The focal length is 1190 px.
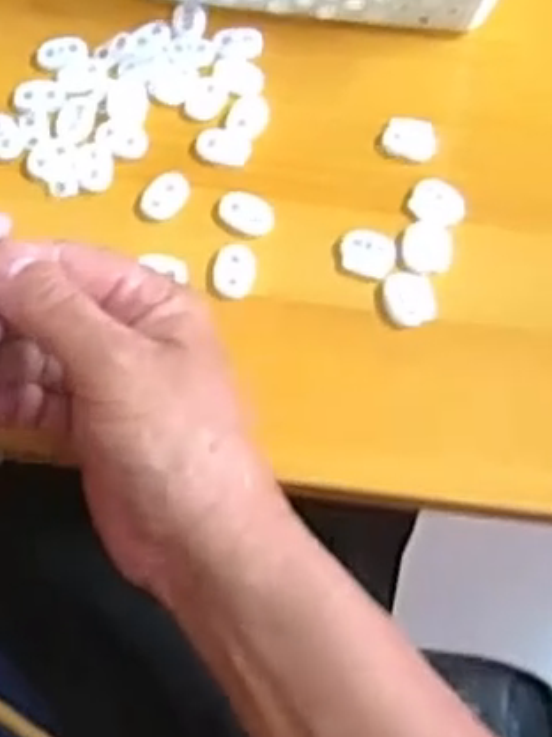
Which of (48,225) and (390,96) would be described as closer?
(48,225)

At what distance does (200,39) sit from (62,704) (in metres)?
0.293

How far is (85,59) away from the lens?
0.515m

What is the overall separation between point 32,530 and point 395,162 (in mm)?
224

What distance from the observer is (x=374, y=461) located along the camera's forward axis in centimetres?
47.9

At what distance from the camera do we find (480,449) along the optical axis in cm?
47.6

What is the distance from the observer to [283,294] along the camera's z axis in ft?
1.591

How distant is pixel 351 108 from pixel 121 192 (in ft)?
0.372

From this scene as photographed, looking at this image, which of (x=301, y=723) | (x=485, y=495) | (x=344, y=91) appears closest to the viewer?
(x=301, y=723)

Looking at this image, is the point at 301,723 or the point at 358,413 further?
the point at 358,413

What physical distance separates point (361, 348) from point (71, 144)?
0.494 feet

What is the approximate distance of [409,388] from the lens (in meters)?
0.483

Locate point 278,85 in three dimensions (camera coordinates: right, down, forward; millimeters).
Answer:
(2, -126, 521)

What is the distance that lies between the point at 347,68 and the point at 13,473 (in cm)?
23.5

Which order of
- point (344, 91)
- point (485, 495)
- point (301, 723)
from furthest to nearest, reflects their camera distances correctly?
point (344, 91) → point (485, 495) → point (301, 723)

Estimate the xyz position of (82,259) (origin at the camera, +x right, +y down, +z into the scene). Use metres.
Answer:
(-0.065, -0.037, 0.398)

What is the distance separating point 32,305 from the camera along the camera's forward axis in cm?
38.1

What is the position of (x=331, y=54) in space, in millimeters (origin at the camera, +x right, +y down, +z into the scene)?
(26, -144, 537)

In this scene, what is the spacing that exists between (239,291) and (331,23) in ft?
0.486

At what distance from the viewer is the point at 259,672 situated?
377mm

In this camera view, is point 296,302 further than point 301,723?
Yes

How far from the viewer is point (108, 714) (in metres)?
0.518

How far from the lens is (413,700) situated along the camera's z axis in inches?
14.95
